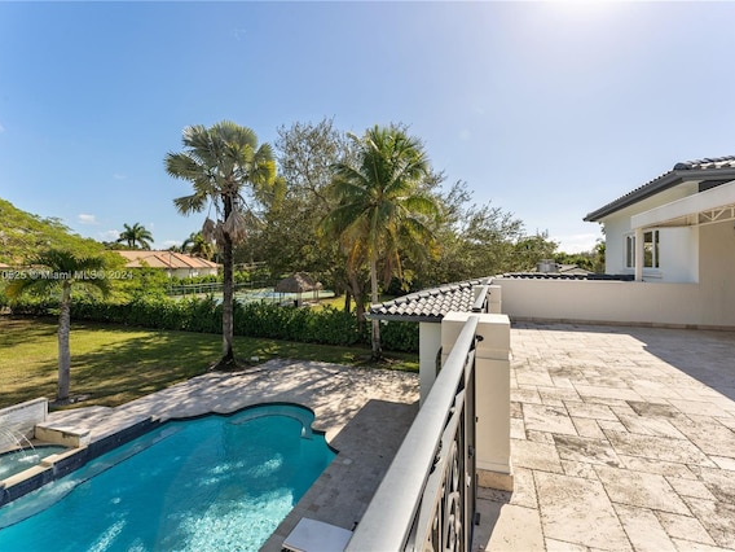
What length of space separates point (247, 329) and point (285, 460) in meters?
11.4

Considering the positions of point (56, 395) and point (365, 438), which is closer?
point (365, 438)

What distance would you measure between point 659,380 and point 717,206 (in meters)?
4.26

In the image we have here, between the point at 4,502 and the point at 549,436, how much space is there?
9.41 m

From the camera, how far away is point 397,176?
1221 centimetres

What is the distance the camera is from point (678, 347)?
276 inches

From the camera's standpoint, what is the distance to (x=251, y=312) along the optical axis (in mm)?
18332

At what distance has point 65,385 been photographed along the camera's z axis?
10364 millimetres

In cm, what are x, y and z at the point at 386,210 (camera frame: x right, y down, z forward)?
(66, -222, 1123)

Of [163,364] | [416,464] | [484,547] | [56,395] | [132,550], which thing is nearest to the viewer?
[416,464]

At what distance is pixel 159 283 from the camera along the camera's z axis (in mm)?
23587

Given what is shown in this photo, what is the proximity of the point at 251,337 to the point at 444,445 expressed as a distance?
1826 centimetres

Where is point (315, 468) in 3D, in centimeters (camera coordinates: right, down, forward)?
(-113, 421, 737)

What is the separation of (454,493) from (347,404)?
867 centimetres

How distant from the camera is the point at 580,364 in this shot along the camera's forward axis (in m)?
5.97

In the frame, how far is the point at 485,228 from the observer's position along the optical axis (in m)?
15.5

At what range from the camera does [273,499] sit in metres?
6.66

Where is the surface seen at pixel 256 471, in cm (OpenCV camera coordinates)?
(-245, 434, 755)

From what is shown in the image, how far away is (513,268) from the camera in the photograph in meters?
16.2

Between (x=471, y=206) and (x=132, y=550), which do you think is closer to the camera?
(x=132, y=550)

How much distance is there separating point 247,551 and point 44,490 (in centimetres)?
464

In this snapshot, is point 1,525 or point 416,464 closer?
point 416,464

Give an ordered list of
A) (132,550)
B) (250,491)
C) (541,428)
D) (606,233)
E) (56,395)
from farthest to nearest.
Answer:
1. (606,233)
2. (56,395)
3. (250,491)
4. (132,550)
5. (541,428)
